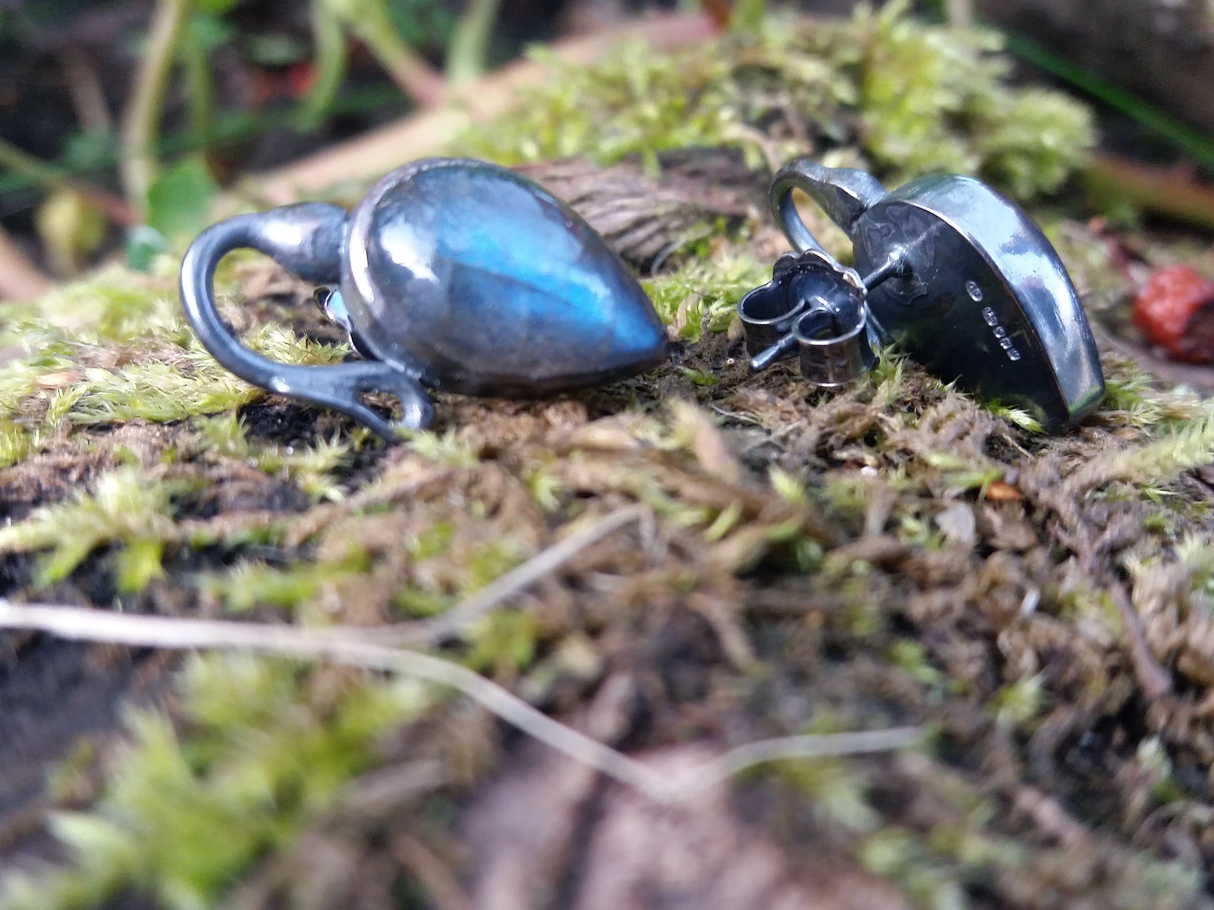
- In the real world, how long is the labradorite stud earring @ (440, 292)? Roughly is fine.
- 2cm
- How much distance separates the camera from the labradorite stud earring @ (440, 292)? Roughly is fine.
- 5cm
